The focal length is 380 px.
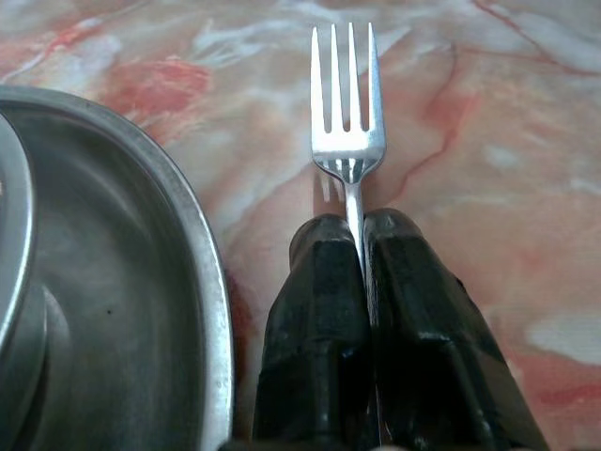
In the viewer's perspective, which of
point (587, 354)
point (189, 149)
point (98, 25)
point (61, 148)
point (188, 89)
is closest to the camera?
point (587, 354)

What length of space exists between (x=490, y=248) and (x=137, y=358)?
10.9 centimetres

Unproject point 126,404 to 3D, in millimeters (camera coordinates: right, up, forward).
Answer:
(-44, -47, 96)

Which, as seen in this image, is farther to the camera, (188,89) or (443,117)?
(188,89)

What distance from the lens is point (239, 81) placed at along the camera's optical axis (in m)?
0.174

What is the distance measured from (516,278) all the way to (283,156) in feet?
0.290

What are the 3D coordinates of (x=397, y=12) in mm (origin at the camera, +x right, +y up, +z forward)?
(53, 113, 199)

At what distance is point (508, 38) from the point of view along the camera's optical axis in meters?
0.181

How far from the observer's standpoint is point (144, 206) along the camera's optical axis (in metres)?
0.106

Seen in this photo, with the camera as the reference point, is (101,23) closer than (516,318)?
No

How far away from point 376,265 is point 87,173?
0.097 metres

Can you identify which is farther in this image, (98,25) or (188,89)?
(98,25)

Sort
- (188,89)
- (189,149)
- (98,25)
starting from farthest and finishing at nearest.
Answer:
1. (98,25)
2. (188,89)
3. (189,149)

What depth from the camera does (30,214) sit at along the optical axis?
0.068 m

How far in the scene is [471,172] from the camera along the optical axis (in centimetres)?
13.4

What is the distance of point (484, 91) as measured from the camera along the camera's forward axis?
159 millimetres

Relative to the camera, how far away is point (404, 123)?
14.9 centimetres

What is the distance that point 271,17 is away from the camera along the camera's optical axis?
20.4 centimetres

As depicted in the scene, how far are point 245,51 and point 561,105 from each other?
0.144m

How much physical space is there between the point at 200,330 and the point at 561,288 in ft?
0.334

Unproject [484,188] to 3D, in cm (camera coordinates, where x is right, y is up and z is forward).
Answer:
(6.5, 1.2, 13.0)

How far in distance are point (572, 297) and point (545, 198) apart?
3.6 centimetres

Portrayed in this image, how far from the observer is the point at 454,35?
0.184 metres
